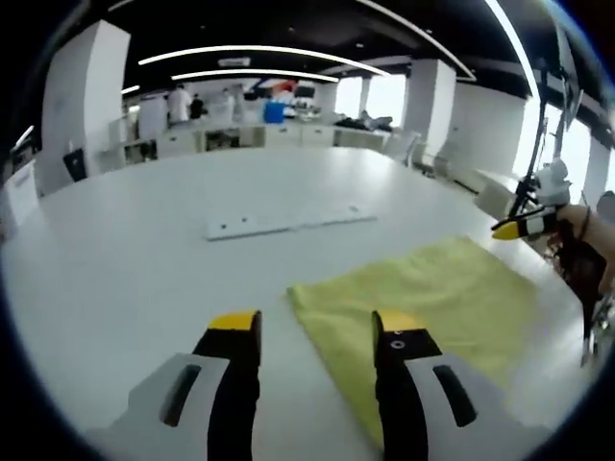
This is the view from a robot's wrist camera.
[request] Can you tell how much farther the camera is from the point at (445,181) than from the point at (212,200)? No need to be exact.
[reply] 3.4 m
[request] does the camera sit more than 0.3 m from the point at (363,217)
[reply] yes
[request] Depth reading at the point at (360,82)? No need to be exact.
[reply] 5.0 m
